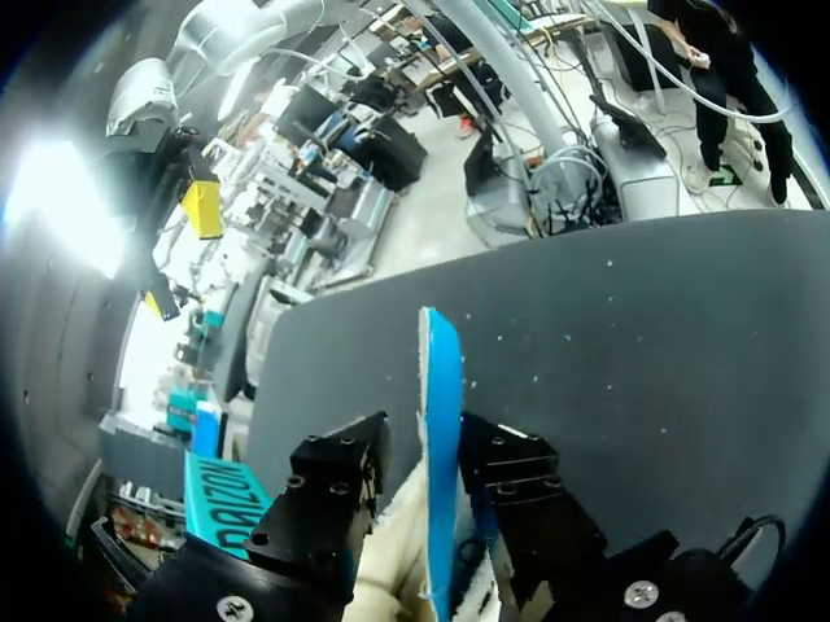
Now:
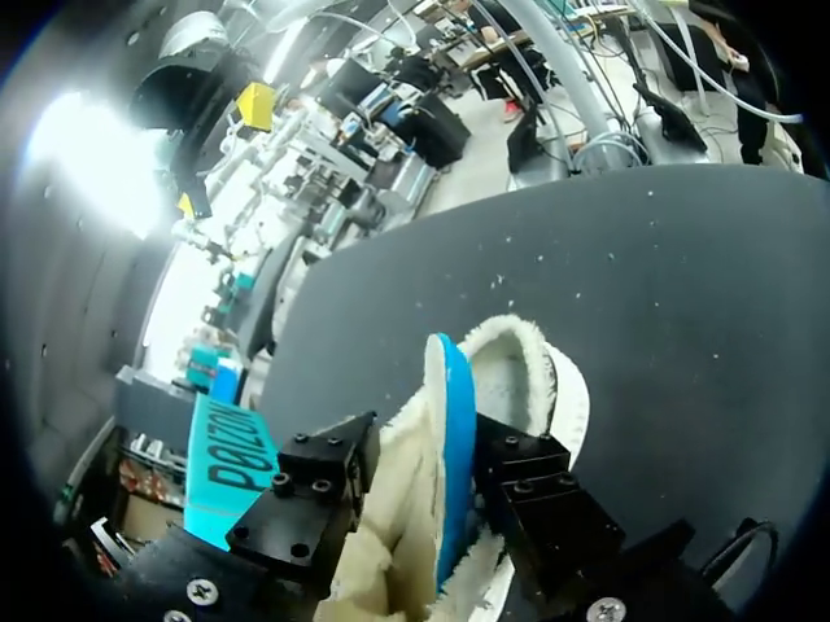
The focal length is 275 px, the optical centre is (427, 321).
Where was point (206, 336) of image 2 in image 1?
[181, 374]
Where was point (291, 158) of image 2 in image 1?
[251, 190]
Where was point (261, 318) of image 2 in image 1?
[235, 361]
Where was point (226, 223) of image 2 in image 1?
[190, 261]
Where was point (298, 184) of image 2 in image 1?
[260, 214]
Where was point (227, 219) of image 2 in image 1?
[191, 257]
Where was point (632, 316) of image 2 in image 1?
[585, 399]
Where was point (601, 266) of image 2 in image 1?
[557, 348]
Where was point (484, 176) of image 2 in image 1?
[442, 197]
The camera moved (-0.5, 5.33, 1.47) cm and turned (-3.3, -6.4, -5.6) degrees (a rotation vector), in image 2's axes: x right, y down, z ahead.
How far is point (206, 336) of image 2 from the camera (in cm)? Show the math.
Match in image 1: (181, 374)
Lens distortion: too large to triangulate
Depth by eye ≈ 401.6 cm
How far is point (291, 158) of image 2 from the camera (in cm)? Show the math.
Match in image 1: (251, 190)
Lens distortion: too large to triangulate
Depth by eye ≈ 303.8 cm
